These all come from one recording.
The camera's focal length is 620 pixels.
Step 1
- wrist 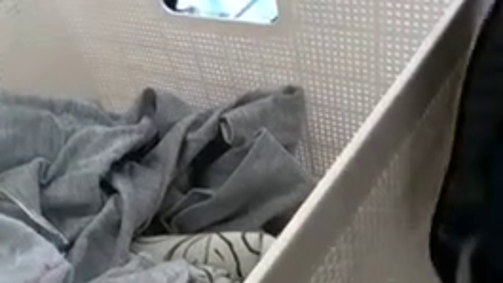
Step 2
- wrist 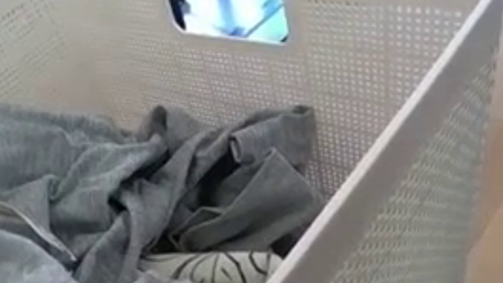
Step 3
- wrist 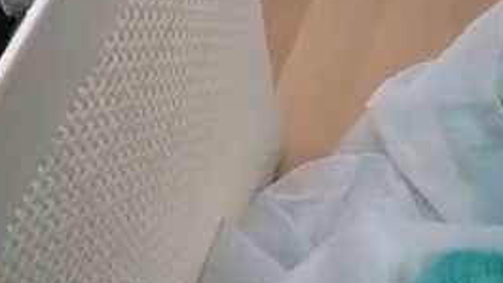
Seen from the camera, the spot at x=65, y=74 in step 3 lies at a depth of 14 cm.
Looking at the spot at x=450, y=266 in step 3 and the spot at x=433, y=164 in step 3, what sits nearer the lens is the spot at x=450, y=266 in step 3.
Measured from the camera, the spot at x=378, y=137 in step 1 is 17 cm away.
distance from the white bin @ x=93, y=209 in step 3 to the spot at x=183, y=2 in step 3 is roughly 7 cm
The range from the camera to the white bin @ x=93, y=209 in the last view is 16 cm.
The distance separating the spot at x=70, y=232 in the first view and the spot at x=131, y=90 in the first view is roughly 14 cm.
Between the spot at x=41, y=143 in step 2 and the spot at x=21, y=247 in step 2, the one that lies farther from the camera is the spot at x=41, y=143 in step 2.
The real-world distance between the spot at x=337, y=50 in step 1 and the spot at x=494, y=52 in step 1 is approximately 11 cm.
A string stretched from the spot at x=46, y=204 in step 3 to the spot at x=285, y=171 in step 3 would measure 22 cm.
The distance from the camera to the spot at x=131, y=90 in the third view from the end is 40 cm.
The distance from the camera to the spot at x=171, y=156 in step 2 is 34 cm.
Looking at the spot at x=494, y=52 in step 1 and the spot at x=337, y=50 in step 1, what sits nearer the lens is the spot at x=494, y=52 in step 1.
